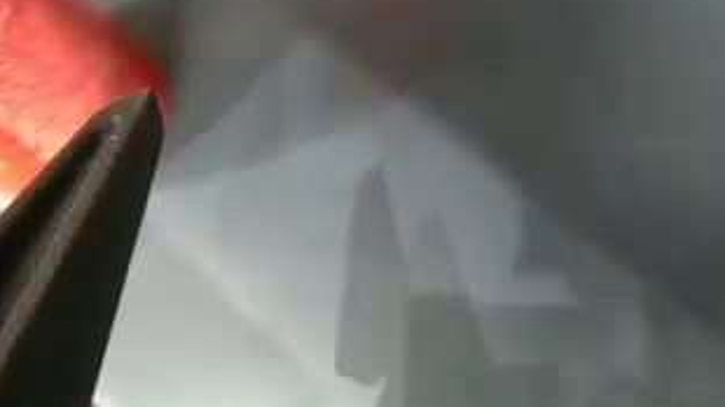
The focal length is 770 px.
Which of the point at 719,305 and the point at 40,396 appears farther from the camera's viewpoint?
the point at 719,305

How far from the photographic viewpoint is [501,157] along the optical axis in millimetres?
254

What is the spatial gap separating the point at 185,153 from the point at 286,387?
8.0 centimetres

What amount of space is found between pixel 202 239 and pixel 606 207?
13.2 cm

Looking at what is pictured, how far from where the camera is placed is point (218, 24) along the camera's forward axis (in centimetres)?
26.1

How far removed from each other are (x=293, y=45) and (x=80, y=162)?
0.537ft

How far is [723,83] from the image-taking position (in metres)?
0.26

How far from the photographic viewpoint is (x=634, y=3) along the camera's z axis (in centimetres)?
27.1

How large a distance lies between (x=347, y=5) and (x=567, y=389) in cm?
14.6

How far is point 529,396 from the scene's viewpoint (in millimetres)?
236

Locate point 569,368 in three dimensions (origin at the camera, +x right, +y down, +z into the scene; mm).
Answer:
(64, 51, 239)

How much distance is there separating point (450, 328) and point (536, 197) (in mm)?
52

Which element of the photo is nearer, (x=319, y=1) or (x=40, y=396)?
(x=40, y=396)

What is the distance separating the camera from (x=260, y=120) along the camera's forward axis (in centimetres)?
25.0

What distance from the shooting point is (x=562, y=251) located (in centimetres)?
24.8

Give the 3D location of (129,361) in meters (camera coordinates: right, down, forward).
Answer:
(-0.068, 0.046, 0.232)

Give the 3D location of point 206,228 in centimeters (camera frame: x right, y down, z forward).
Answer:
(-4.8, 0.7, 24.1)

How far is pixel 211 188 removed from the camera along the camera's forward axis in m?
0.24

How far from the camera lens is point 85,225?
0.09m

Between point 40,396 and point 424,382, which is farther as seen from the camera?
point 424,382
